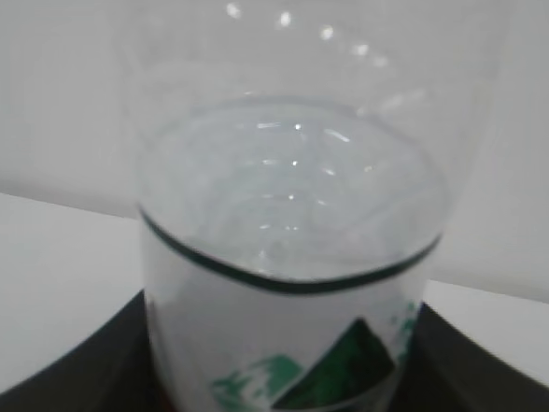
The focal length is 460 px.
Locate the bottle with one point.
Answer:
[292, 294]

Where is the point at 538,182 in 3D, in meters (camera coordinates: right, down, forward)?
(0.169, -0.015, 0.295)

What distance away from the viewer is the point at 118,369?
2.75 inches

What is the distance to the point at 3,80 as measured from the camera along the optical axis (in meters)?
0.345

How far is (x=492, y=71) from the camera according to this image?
26.8 centimetres

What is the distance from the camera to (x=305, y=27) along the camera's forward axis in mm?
263

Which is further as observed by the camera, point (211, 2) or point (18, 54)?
point (18, 54)

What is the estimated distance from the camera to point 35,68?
1.094ft

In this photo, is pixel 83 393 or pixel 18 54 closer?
pixel 83 393

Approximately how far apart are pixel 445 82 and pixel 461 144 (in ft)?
0.152

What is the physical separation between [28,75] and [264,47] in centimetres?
18.7

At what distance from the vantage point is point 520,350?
282mm

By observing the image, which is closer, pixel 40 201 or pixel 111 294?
pixel 111 294

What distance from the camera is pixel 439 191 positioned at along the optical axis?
30.8 centimetres

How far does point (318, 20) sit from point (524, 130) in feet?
0.467

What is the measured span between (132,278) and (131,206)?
0.084m

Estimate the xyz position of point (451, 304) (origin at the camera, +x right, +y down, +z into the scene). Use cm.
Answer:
(11.9, 6.6, 31.3)

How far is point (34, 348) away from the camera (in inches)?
10.23
